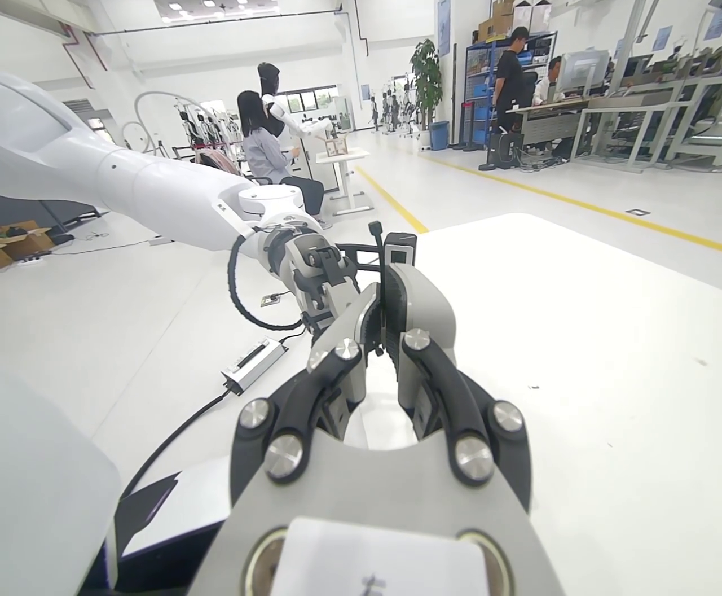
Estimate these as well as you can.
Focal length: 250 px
Operator: What's the camera depth reading for the spot at pixel (x=180, y=257)? Round it.
Robot: 8 ft
Operator: How far is the spot at pixel (x=622, y=331) from me, looking through this camera? Round it.
Robot: 1 ft
Operator: How far back from the lens is the spot at pixel (x=565, y=108)? Round it.
Robot: 11 ft
